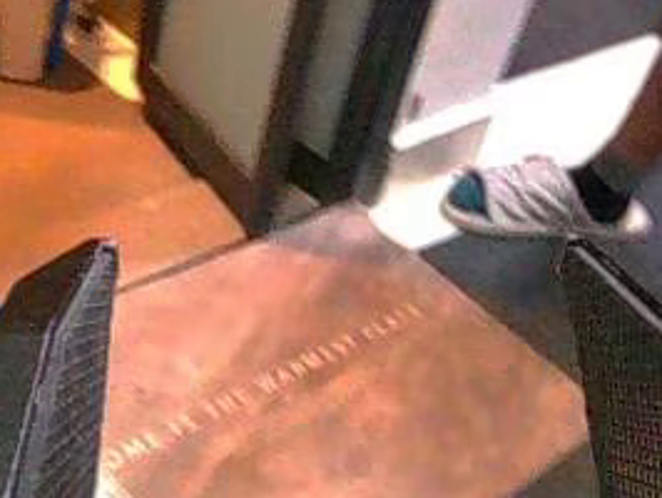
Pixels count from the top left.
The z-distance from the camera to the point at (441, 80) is 120.5 centimeters.
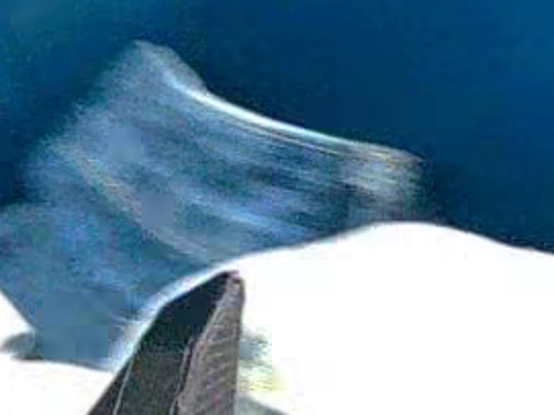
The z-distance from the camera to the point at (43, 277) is 26.6 centimeters.
